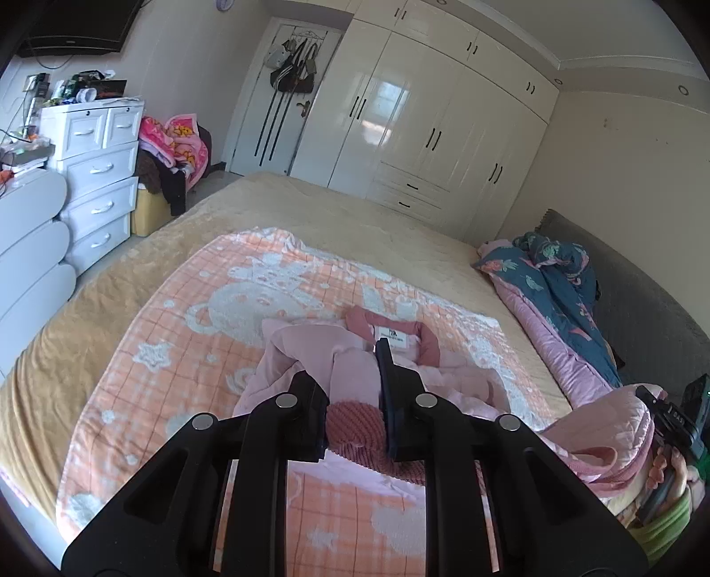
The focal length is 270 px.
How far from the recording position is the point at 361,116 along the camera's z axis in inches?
88.77

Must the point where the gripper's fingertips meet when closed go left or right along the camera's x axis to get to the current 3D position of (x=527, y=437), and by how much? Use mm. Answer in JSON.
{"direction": "right", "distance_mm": 44}

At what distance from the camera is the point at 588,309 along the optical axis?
98.9 cm

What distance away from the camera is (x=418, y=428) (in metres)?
0.068

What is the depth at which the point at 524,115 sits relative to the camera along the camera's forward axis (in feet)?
7.025

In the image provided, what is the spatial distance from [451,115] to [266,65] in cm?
213.0

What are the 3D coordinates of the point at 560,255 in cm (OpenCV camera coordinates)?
(109.4, -14.5, 114.7)

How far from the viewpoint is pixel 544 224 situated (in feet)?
6.317

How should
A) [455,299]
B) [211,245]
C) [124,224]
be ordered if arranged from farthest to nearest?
[124,224], [455,299], [211,245]

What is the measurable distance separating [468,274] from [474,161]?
178.2cm

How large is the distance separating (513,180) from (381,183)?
1.524m

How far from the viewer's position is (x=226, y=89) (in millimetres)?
2103

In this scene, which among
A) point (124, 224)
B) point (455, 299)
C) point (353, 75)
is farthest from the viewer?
point (353, 75)

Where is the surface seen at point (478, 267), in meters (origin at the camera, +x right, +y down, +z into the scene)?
(0.709, -0.088, 1.456)

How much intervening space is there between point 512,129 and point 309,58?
235.0 cm

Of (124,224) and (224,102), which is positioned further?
(224,102)

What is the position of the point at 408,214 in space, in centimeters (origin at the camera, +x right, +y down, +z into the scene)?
(56.1, -71.9, 276.7)

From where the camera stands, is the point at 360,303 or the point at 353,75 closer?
the point at 360,303

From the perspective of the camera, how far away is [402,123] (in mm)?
2284

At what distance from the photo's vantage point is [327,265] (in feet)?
2.586

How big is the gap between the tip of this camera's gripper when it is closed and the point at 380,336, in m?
0.477

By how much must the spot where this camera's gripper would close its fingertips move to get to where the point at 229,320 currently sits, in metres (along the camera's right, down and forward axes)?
(-0.242, 0.037, 0.355)

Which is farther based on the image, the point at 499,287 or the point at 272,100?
the point at 272,100

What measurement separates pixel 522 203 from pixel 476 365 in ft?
8.803

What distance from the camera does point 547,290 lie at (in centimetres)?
117.7

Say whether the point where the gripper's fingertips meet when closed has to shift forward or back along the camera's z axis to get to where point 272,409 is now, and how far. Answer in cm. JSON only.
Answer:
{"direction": "back", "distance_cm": 6.1}

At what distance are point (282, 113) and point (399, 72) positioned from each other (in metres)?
1.396
